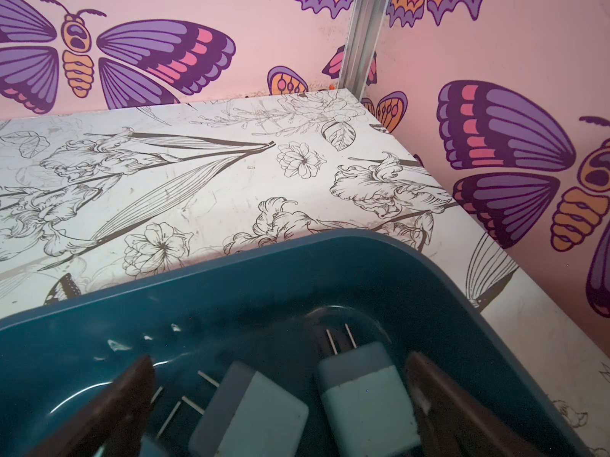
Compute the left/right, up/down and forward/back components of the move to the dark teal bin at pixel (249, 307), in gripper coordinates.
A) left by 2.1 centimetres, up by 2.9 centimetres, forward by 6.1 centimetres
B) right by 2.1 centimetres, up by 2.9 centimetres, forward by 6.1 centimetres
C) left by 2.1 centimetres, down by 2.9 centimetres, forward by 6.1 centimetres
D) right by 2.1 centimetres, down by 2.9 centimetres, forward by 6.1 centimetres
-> C
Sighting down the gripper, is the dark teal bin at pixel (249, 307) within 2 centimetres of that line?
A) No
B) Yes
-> A
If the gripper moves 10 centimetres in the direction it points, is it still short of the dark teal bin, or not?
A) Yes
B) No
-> B
